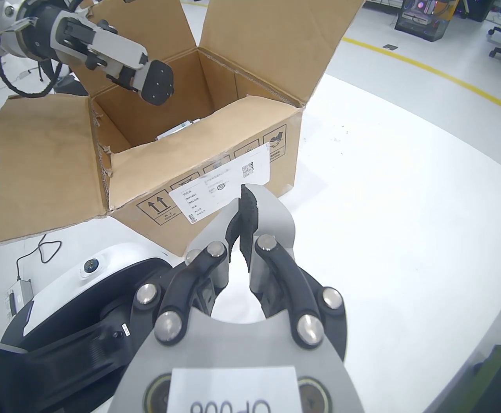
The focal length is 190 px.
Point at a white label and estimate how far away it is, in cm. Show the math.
Pixel: (209, 193)
Opposite edges: (179, 208), (269, 163)
Size in pixels = √((269 − 179)² + (208 − 163)²) = 101 px
Actual size ≈ 12.8 cm
Depth = focal length × actual size / size in pixels = 190 × 12.8 / 101 = 24.1 cm
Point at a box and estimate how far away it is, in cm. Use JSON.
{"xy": [100, 178], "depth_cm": 19.6}
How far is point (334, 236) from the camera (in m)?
0.29
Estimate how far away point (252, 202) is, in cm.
10.8
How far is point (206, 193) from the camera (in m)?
0.23
